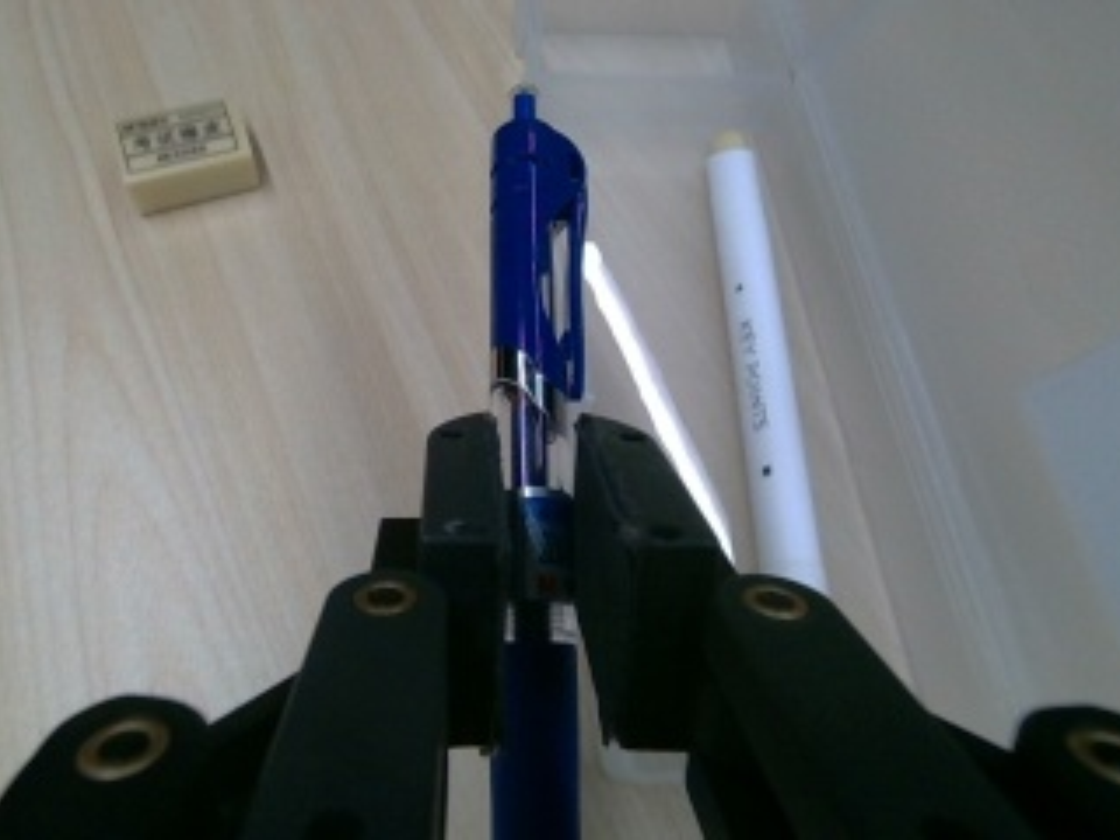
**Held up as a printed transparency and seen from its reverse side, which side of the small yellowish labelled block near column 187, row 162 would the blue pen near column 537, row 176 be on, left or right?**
left

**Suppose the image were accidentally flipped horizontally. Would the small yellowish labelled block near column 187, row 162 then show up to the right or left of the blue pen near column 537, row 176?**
right

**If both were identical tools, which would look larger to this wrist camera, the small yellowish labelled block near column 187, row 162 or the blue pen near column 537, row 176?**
the blue pen

